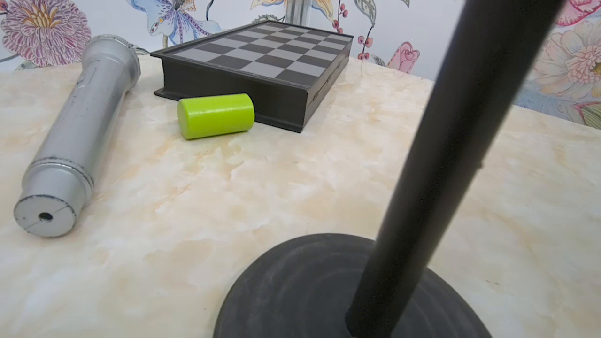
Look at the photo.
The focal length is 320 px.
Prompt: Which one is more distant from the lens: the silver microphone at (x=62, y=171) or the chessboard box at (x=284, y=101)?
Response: chessboard box

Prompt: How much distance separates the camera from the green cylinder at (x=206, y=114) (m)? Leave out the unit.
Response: 0.243

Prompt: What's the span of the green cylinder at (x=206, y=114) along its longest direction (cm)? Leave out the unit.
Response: 6.0

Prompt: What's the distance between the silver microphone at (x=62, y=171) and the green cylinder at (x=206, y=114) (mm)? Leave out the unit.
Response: 107

